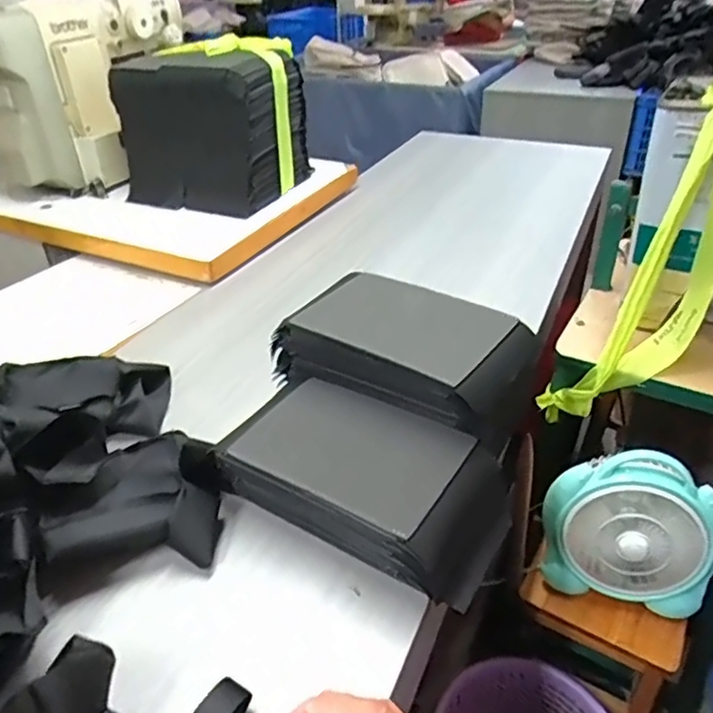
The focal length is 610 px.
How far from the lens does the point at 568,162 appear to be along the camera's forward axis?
4.740 ft

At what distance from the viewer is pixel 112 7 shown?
1.345 metres

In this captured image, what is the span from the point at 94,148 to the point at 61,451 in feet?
3.046

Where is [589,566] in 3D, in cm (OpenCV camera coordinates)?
(34.7, 31.3, 91.0)

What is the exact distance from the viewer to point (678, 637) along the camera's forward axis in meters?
0.852

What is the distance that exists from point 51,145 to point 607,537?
1283mm

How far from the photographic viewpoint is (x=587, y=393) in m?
0.877

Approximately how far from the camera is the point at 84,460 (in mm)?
610

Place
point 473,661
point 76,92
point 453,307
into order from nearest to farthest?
point 453,307 < point 473,661 < point 76,92

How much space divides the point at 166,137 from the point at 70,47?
0.905ft

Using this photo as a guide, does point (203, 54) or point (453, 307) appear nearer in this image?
point (453, 307)

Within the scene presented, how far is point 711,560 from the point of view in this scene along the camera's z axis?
820 mm

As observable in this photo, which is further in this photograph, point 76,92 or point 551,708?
point 76,92

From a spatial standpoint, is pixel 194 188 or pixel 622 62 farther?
pixel 622 62

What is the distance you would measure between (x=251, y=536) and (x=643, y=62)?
2.347 m

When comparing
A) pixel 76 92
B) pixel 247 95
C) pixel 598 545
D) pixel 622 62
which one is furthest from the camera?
pixel 622 62

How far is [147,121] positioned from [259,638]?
98.9 centimetres

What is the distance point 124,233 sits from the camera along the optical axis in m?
1.310

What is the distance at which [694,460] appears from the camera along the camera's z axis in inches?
54.20

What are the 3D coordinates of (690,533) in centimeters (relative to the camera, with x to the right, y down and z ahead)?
(44.6, 23.6, 81.4)

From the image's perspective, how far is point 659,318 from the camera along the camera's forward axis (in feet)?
3.005

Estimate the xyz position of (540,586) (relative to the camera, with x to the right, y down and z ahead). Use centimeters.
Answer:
(27.6, 34.5, 91.3)

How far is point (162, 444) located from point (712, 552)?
720 mm
